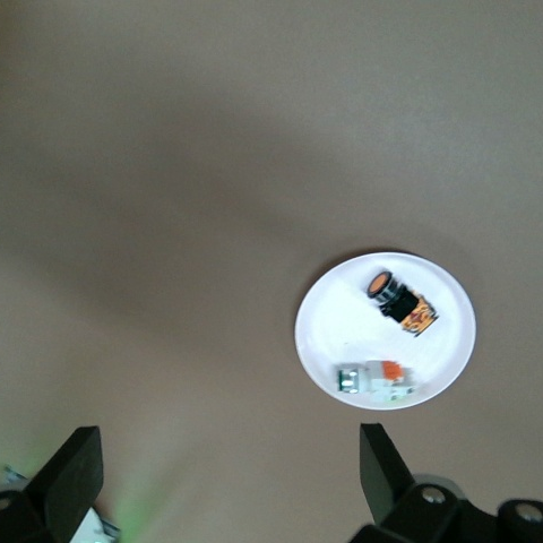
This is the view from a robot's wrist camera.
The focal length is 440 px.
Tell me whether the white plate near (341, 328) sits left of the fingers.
No
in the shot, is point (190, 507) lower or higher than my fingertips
Lower
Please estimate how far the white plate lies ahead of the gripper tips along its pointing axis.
31.5 cm
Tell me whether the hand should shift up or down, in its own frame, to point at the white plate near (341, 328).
Down
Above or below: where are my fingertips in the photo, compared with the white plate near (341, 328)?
Below
